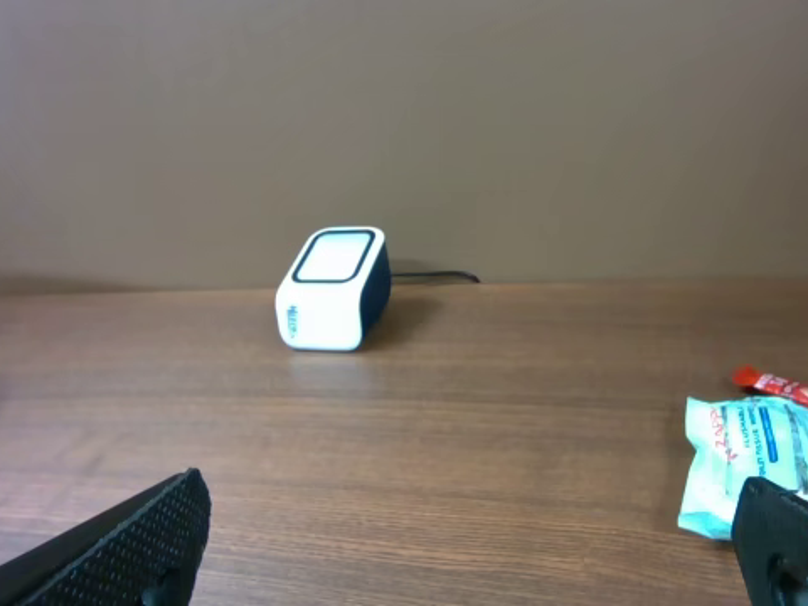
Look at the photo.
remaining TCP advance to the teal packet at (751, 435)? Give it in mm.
199 mm
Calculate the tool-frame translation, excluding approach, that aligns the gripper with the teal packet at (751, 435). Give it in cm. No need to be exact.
Right 17 cm; down 14 cm
